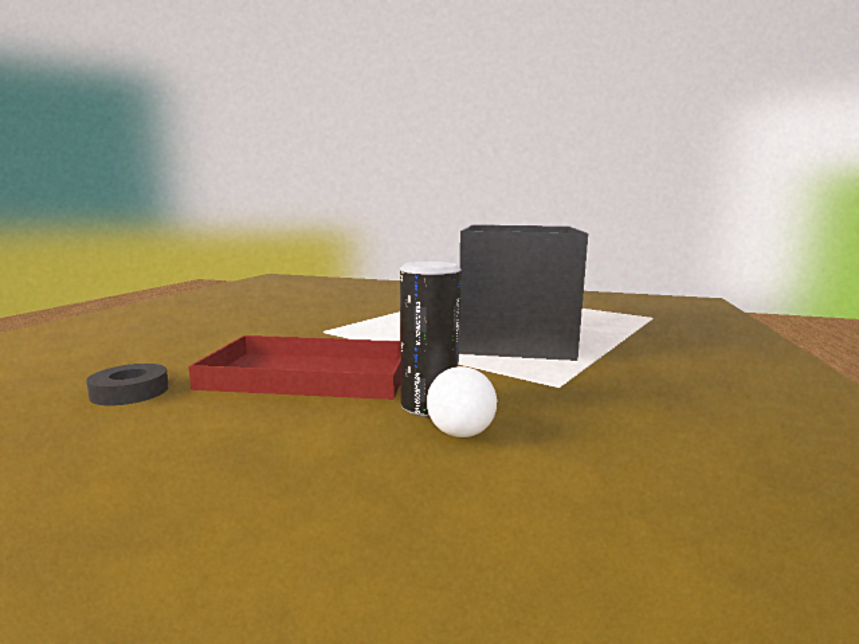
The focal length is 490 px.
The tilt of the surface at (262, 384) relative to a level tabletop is 90 deg.
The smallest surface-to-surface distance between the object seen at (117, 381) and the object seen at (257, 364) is 23 millimetres.
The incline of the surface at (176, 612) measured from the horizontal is 0 deg.
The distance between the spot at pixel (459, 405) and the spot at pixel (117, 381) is 331 millimetres.
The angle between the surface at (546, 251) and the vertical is 0 deg.
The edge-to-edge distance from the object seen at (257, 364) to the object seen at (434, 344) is 12 millimetres.
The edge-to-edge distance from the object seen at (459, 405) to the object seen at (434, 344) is 5 millimetres.
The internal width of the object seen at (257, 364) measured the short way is 114 millimetres.
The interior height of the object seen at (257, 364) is 23 millimetres.
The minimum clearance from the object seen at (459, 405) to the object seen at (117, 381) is 273 millimetres.
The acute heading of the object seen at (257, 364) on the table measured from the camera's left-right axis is 6 deg.
